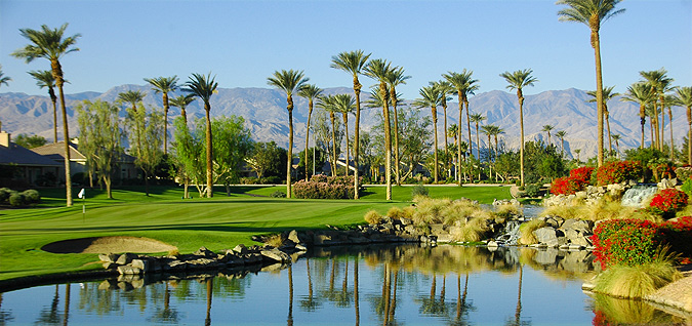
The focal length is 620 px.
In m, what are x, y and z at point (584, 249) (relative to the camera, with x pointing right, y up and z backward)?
(11.48, -4.16, -29.92)

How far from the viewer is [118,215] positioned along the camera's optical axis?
123 feet

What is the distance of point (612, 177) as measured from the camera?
38562 millimetres

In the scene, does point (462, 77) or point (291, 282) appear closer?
point (291, 282)

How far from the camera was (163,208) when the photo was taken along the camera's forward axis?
132ft

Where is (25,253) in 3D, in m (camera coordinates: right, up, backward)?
(-11.16, -3.15, -21.64)

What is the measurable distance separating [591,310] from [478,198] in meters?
51.3

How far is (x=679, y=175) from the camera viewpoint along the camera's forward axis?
38.8m

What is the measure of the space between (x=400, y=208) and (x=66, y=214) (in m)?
20.6

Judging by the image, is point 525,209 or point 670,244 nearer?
point 670,244

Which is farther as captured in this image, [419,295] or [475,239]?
[475,239]

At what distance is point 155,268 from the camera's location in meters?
21.7

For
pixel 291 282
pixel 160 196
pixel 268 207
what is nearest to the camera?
pixel 291 282

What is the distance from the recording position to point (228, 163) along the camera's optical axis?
70.5 m

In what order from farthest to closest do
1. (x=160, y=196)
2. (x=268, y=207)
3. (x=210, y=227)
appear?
(x=160, y=196) → (x=268, y=207) → (x=210, y=227)

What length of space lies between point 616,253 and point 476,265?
766cm

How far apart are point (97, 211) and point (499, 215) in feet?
79.9

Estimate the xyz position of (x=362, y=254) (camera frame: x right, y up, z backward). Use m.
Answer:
(0.75, -4.18, -28.36)

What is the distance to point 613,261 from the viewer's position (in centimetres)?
1795

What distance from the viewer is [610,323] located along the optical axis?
14344mm

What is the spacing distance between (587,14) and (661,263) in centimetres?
3423

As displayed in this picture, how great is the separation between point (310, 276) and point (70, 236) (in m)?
10.2

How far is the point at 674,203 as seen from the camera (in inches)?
1099
